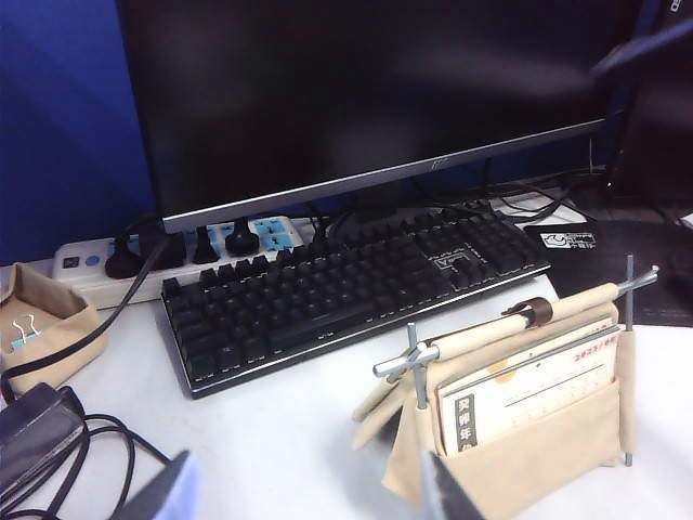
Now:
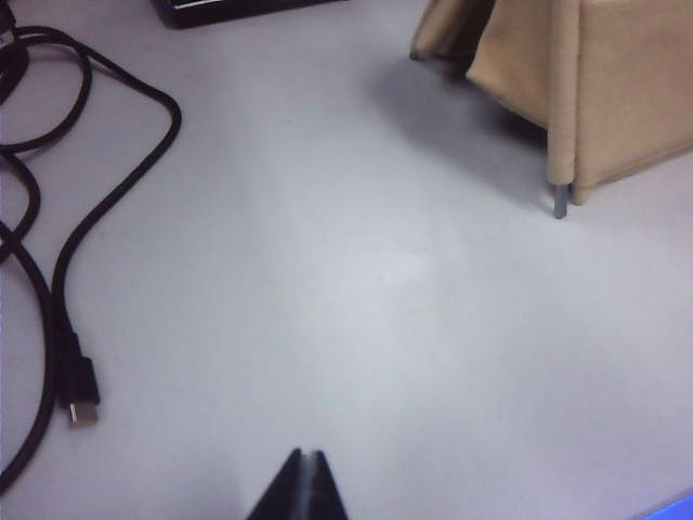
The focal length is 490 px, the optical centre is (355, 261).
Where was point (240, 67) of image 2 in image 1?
[237, 437]
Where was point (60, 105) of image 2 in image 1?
[112, 486]
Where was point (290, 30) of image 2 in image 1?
[272, 395]
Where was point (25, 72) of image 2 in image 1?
[86, 452]
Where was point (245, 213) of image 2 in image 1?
out of view
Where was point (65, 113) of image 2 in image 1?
[116, 493]
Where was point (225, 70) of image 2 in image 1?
[227, 441]
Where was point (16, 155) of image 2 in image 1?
out of view
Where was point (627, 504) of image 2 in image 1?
out of view
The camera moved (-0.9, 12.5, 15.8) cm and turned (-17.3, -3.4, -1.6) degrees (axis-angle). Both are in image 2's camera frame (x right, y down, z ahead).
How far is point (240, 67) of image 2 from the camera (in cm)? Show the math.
Same point in image 1: (237, 437)
Lens distortion: small
Without the rotation = (237, 437) rotated by (17.3, 3.4, 1.6) degrees = (271, 278)
Shift in y = 278 - 67 = 211 px
Pixels from centre = 278 - 261 = 17 px
Depth = (focal length * move down - pixels from centre * move ahead) / shift = (490 * 12.5 - 17 * 15.8) / 211 = (6125 - 268.6) / 211 = 5856.4 / 211 = 27.8 cm
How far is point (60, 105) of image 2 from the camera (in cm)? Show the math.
Same point in image 1: (112, 486)
Lens distortion: small
Without the rotation = (112, 486) rotated by (17.3, 3.4, 1.6) degrees = (162, 315)
Shift in y = 315 - 105 = 210 px
Pixels from centre = 315 - 261 = 54 px
Depth = (focal length * move down - pixels from centre * move ahead) / shift = (490 * 12.5 - 54 * 15.8) / 210 = (6125 - 853.2) / 210 = 5271.8 / 210 = 25.1 cm
